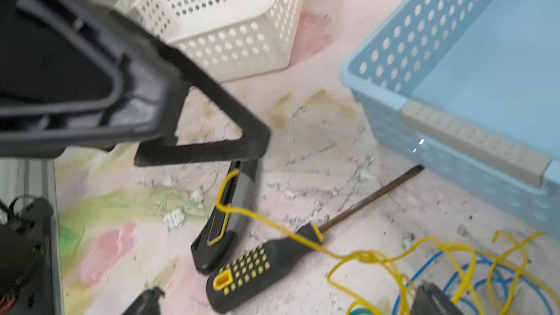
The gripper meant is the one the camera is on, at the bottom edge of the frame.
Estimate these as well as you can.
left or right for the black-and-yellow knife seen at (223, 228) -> Left, no doubt.
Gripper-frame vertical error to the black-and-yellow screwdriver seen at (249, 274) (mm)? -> You'd move 125 millimetres down.
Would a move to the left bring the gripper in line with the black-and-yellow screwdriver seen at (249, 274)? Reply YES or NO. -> YES
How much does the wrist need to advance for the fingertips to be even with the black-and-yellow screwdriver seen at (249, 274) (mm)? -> Close to 112 millimetres.
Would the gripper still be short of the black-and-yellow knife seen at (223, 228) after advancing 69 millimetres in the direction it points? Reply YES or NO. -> YES
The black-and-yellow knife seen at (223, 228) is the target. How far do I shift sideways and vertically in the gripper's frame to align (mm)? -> It's 53 millimetres left and 125 millimetres down in the gripper's frame.
